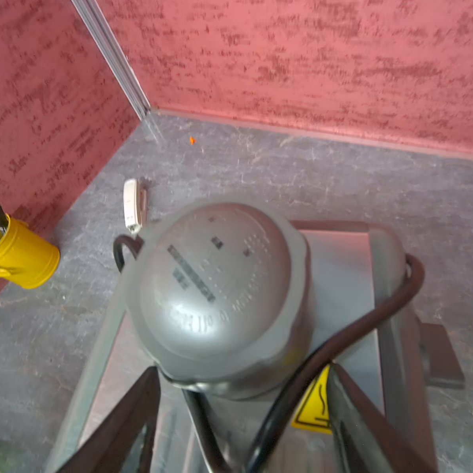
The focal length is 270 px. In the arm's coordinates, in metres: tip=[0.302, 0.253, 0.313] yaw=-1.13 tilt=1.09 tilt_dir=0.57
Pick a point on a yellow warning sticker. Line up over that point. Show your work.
Yellow warning sticker: pixel (311, 419)
Spot straight below the gripper: (240, 382)
Gap right in the image ≈ 0.022 m
Gap up in the image ≈ -0.009 m
Image right, in the arm's axes = (cos(yaw), sin(yaw)) = (cos(-1.13), sin(-1.13)) = (0.427, -0.904)
Image up, in the arm's axes = (-sin(yaw), cos(yaw)) = (0.904, 0.427)
Move = gap right · image right + gap up · image up = 0.022 · (0.427, -0.904) + (-0.009) · (0.904, 0.427) = (0.001, -0.024) m
New position = tip + move = (0.302, 0.253) + (0.001, -0.024) = (0.303, 0.229) m
Length of the move = √(0.001² + (-0.024)²) = 0.024 m
Lined up to begin with (within 0.02 m)? 0.024 ≥ 0.02, so no
